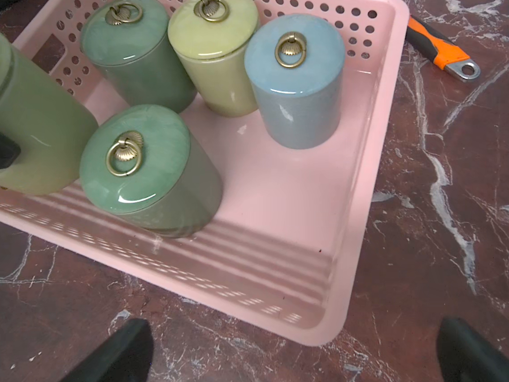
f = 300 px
Prompt: If a waterline drawn on the image rose steadily from its bottom edge, which of the green canister at (x=149, y=171) or the olive-green tea canister at (x=215, y=23) would it reach first?
A) the olive-green tea canister B) the green canister
Response: B

Prompt: Scanning the gripper right-to-left across the camera view, does it line up with the olive-green tea canister at (x=215, y=23) after or before crossing where it is now?
A) after B) before
Response: A

Prompt: Would a person facing the camera need to reach to their right to get the green canister at (x=149, y=171)?
A) no B) yes
Response: B

